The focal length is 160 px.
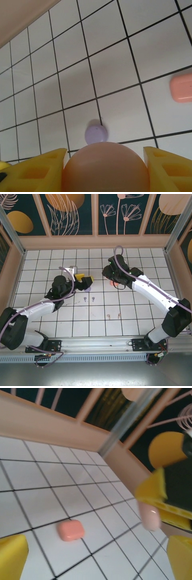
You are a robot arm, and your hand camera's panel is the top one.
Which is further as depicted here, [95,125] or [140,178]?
[95,125]

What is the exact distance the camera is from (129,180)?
0.074 m

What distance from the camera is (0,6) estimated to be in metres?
0.470

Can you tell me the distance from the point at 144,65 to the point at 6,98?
0.465 meters

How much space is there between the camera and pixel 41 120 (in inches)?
16.97

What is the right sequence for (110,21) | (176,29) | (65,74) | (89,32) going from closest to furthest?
(176,29) → (110,21) → (89,32) → (65,74)

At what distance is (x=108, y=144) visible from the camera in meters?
0.089

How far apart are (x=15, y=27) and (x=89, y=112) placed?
16.86 inches

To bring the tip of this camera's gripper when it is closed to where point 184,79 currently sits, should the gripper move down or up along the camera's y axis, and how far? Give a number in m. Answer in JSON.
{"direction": "up", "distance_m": 0.061}

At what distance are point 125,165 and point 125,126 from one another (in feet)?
0.749

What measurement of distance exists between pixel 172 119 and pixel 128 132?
82 millimetres

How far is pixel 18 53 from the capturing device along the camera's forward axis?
1.718ft

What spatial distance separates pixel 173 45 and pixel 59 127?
305mm

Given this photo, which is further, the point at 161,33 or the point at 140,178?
the point at 161,33

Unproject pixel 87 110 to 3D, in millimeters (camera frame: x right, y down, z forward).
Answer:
(-20, 32, 353)

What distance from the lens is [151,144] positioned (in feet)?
0.890

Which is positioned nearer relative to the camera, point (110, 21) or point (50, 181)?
point (50, 181)

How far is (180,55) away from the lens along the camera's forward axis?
26.1cm

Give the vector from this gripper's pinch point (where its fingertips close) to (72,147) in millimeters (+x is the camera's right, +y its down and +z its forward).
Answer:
(-59, 82, 271)

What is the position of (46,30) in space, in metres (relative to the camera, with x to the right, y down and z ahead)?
(-0.143, -0.187, 0.461)

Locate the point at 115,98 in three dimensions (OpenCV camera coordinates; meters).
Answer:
(0.039, 0.005, 0.318)

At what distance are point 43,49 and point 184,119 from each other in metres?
0.399

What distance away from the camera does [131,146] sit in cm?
29.0

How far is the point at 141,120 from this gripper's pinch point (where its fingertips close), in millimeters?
208

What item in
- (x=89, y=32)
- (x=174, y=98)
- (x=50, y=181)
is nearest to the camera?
(x=50, y=181)

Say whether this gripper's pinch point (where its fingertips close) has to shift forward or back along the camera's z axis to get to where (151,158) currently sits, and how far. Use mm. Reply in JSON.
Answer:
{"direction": "back", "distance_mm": 17}

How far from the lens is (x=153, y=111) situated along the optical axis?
10.86 inches
